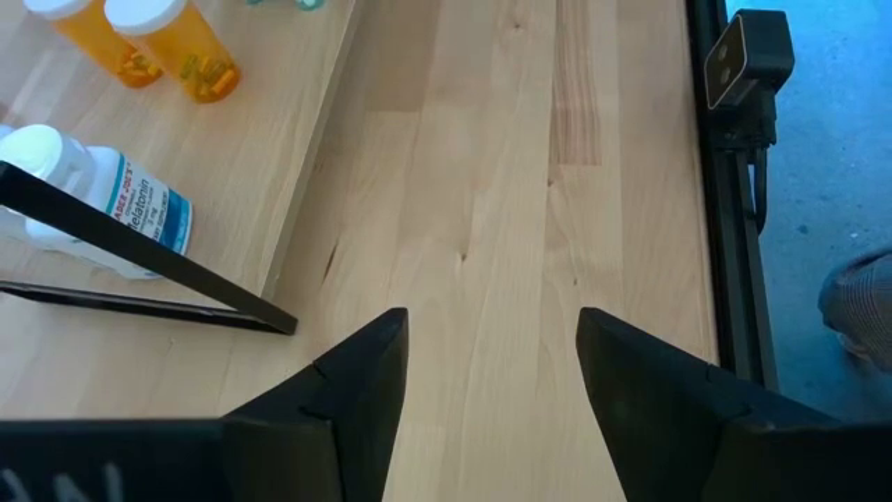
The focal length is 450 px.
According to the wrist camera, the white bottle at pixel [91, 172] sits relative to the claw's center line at 22 mm up.
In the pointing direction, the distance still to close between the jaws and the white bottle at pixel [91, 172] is 107 mm.
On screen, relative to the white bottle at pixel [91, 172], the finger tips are lower.
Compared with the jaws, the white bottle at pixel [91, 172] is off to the left.
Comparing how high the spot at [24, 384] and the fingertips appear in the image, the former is lower.
